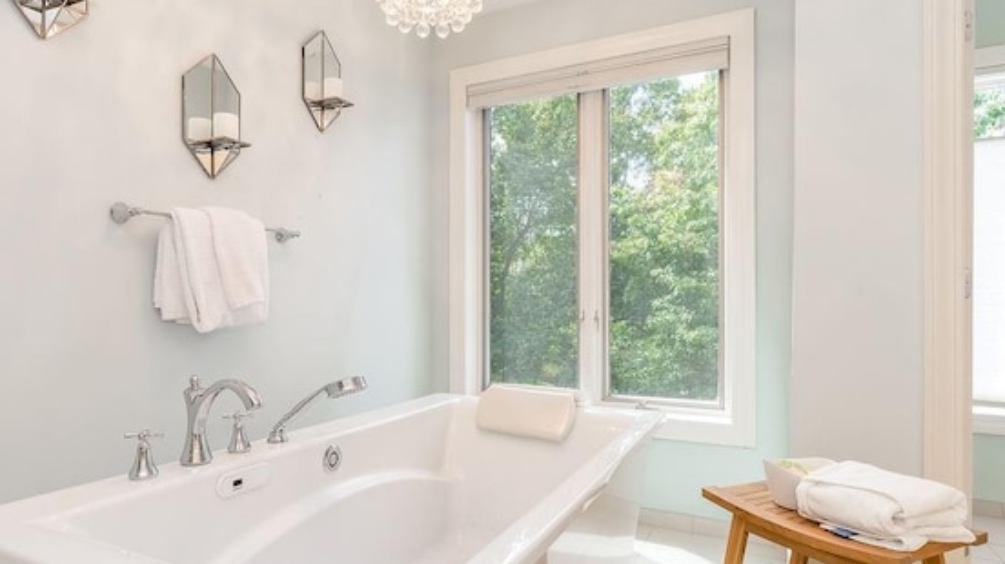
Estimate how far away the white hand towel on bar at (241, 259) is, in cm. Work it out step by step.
Endpoints: (230, 208), (254, 323)
Real size ≈ 36.6 cm
Size in pixels = √((254 − 230)² + (323 − 208)²) = 117 px
Focal length ≈ 610 px
Distance from the camera = focal length × real size / size in pixels = 610 × 36.6 / 117 = 190.8 cm
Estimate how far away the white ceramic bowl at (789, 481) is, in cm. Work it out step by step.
Endpoints: (763, 463), (833, 463)
Real size ≈ 19.2 cm
Size in pixels = 833 − 763 = 70 px
Distance from the camera = focal length × real size / size in pixels = 610 × 19.2 / 70 = 167.3 cm
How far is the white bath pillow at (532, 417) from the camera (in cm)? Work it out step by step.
Endpoints: (477, 405), (575, 418)
Real size ≈ 36.4 cm
Size in pixels = √((575 − 477)² + (418 − 405)²) = 99 px
Distance from the camera = focal length × real size / size in pixels = 610 × 36.4 / 99 = 224.3 cm
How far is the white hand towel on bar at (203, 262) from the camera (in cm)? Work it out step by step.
Endpoints: (185, 207), (210, 332)
Real size ≈ 37.4 cm
Size in pixels = √((210 − 185)² + (332 − 207)²) = 127 px
Distance from the camera = focal length × real size / size in pixels = 610 × 37.4 / 127 = 179.6 cm
